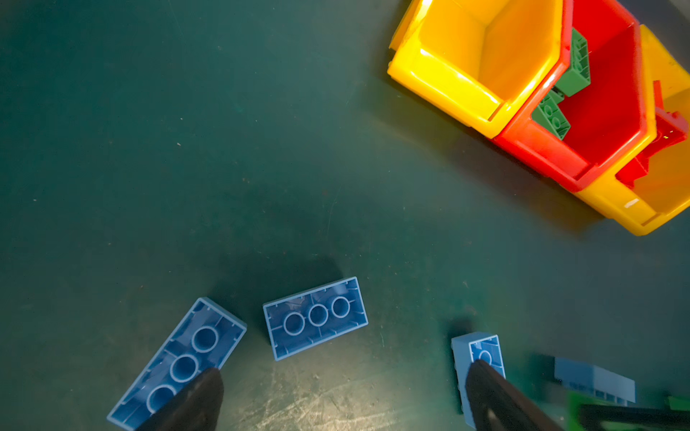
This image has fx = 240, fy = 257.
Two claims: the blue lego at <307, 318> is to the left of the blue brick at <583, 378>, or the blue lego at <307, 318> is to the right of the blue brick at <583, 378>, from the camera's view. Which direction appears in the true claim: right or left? left
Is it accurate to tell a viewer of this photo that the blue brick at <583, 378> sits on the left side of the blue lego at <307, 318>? no
